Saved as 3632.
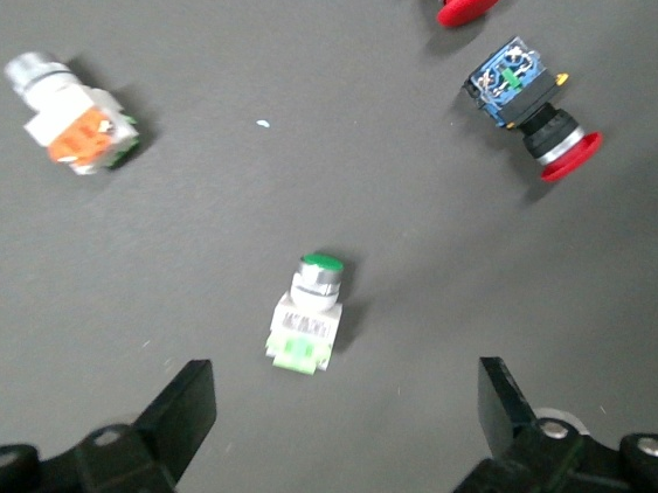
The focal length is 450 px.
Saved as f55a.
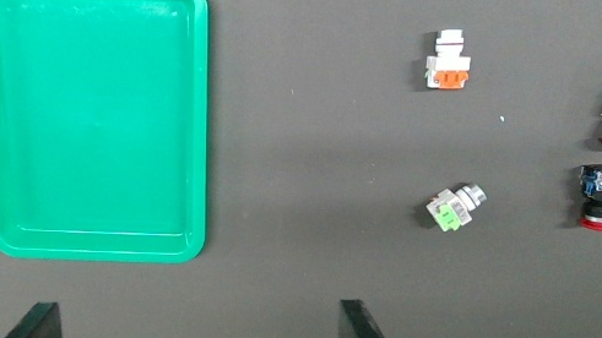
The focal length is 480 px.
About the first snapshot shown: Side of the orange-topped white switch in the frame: left.
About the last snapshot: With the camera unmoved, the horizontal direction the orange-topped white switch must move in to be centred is left.
